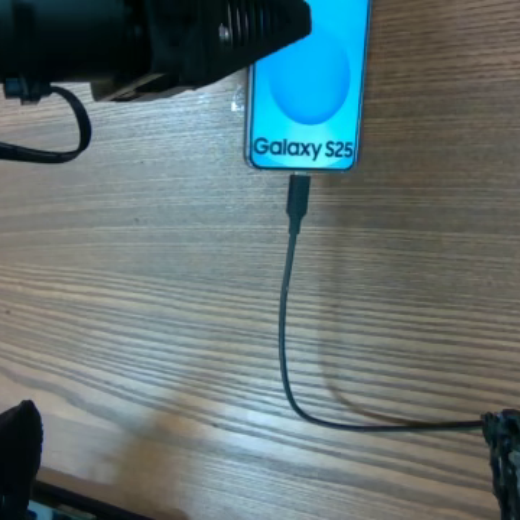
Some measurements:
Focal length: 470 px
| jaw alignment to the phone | right: 2.1 cm, up: 5.5 cm |
